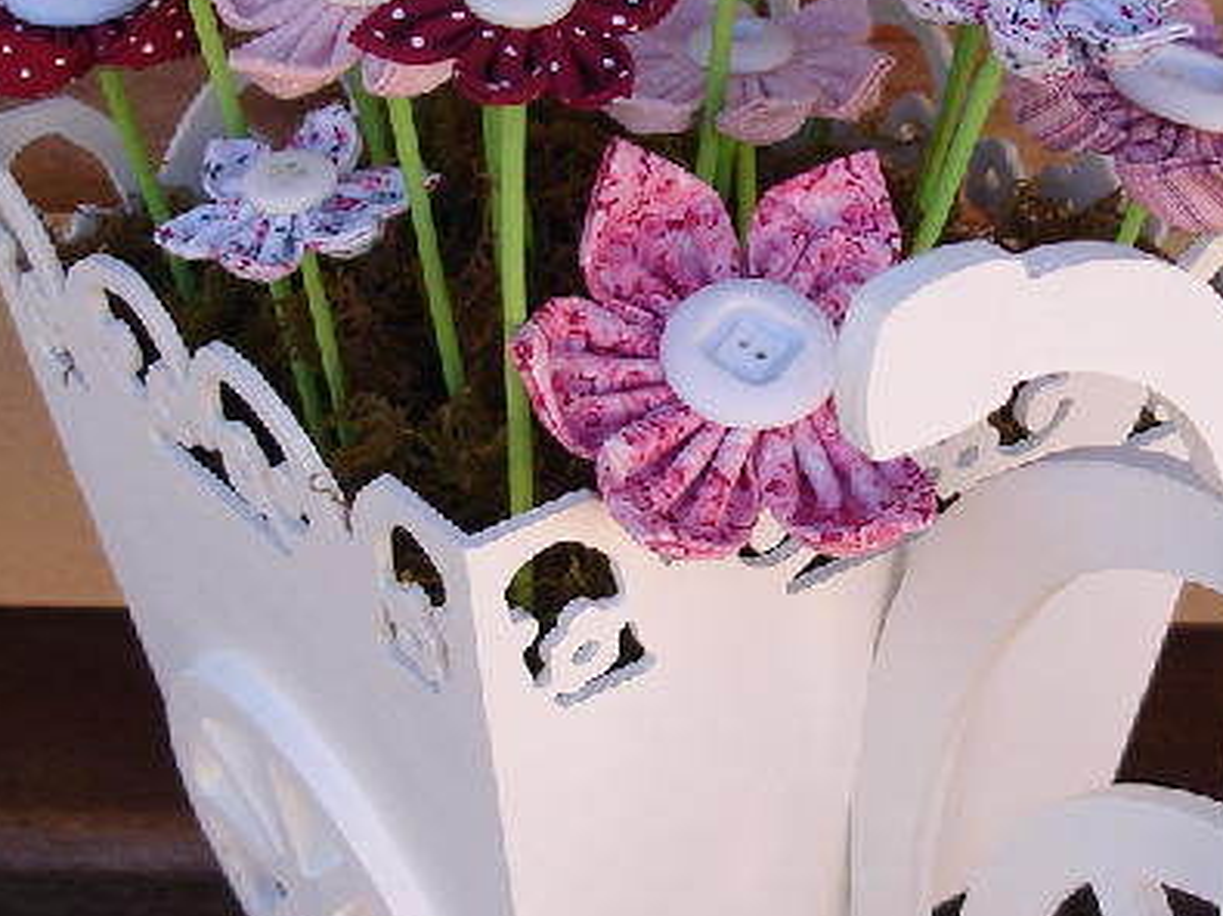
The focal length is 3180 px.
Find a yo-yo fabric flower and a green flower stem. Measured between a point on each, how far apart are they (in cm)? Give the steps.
Yo-yo fabric flower: pixel (719, 360), depth ≈ 45.8 cm
Green flower stem: pixel (512, 280), depth ≈ 46.2 cm
Difference across the image ≈ 3.3 cm
Depth difference = 46.2 − 45.8 = 0.4 cm
Total distance = √(difference across the image² + depth difference²) = √(3.3² + 0.4²) = 3.3 cm
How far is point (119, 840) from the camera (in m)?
0.642
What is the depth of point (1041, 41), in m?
0.424
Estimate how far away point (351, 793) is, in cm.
53.8
